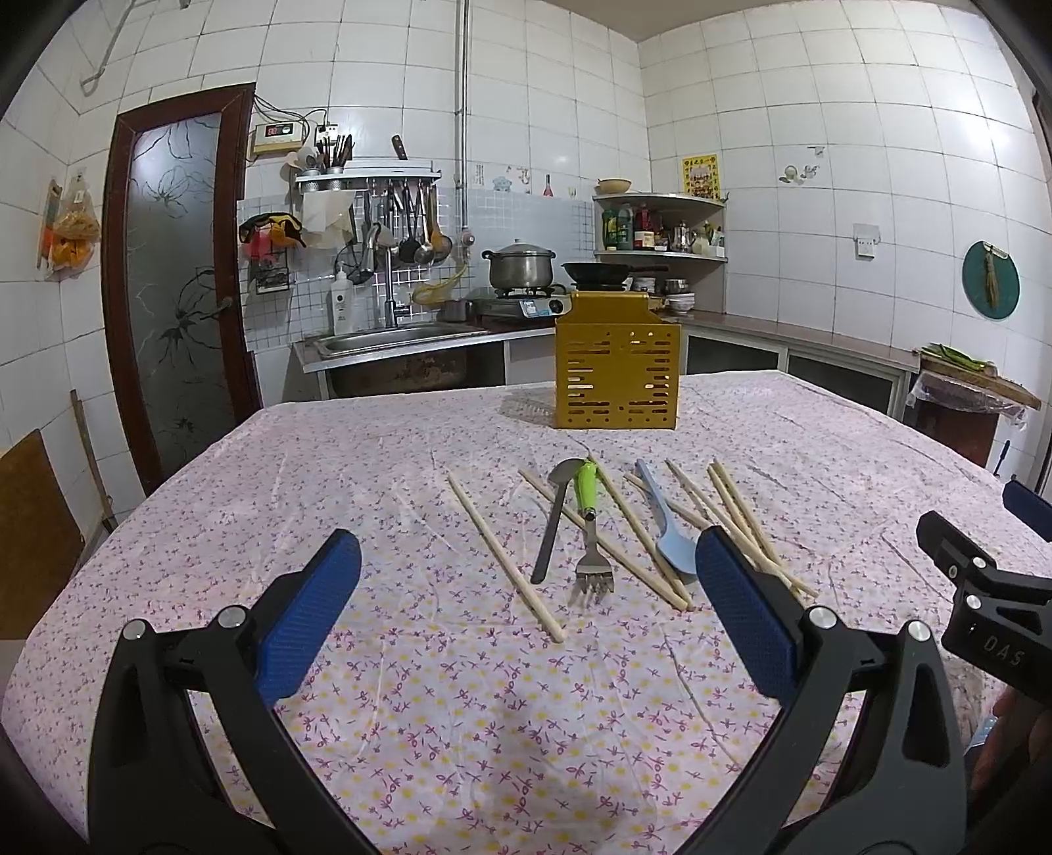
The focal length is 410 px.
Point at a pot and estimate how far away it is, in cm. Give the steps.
Pixel: (519, 266)
Edges: (490, 267), (551, 263)
Size in pixels = sqrt((551 - 490)**2 + (267 - 263)**2) = 61 px
True size ~ 23.3 cm
Depth = focal length * true size / size in pixels = 410 * 23.3 / 61 = 156.6 cm
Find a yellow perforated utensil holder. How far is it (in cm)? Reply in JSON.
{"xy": [617, 367], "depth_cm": 47.2}
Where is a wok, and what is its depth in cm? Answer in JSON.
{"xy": [595, 271], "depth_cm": 166.6}
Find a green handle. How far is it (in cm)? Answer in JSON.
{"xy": [588, 487], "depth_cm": 34.5}
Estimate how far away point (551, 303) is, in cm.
140.5
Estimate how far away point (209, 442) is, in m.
1.276
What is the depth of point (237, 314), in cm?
121.9
